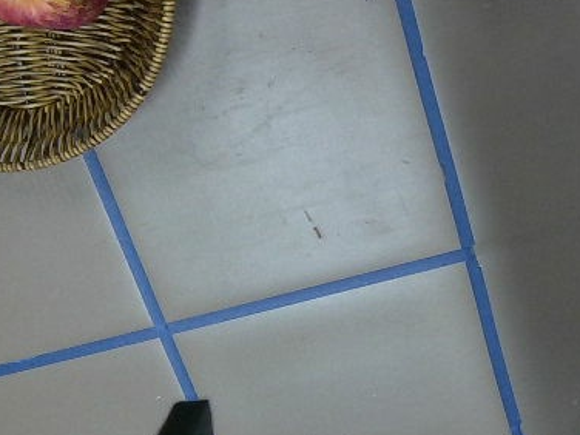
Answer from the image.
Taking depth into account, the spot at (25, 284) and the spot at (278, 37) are 27.4 cm apart.
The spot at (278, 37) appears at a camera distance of 47.4 cm.
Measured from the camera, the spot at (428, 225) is 51.0 cm away.
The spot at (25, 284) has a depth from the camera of 57.4 cm.
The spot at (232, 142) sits 50.7 cm from the camera.
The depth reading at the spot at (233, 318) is 56.2 cm.
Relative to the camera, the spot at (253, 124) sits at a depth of 50.0 cm.
